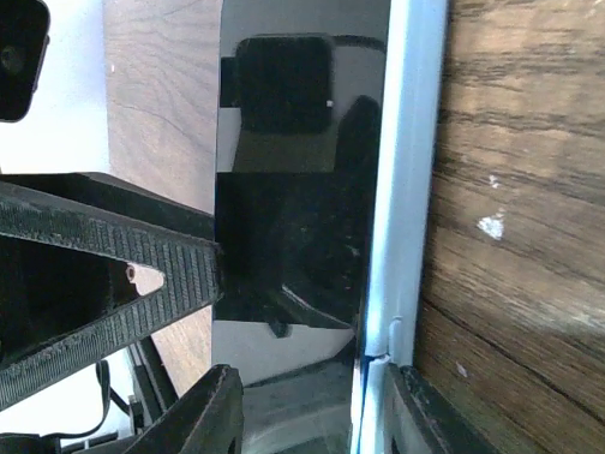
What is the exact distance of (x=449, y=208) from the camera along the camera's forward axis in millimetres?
92

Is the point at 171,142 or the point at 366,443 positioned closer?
the point at 366,443

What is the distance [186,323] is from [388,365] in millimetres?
210

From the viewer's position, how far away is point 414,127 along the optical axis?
8.4cm

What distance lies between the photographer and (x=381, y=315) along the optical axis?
0.091m

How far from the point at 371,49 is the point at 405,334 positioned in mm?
55

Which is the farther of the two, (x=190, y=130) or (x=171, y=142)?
(x=171, y=142)

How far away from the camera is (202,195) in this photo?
0.753ft

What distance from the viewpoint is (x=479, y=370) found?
0.293 feet

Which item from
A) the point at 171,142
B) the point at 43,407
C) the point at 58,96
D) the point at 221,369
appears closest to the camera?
the point at 221,369

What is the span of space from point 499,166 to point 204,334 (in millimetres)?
203

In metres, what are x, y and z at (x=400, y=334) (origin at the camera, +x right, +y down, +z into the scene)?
(0.019, 0.021, 0.093)

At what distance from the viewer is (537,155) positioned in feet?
0.245

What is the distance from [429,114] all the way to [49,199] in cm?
10.0

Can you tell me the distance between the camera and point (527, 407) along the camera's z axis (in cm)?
8.1

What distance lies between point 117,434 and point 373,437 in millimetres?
400

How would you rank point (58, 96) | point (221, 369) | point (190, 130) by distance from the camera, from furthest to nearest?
point (58, 96) → point (190, 130) → point (221, 369)

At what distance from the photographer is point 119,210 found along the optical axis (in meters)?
0.168

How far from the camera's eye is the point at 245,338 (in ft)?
0.424

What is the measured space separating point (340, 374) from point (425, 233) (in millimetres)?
35

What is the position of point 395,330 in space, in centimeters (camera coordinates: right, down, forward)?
(1.8, 2.0, 9.2)

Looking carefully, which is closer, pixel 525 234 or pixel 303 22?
pixel 525 234

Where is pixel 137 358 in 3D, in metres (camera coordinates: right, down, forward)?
(-0.149, 0.119, 0.422)
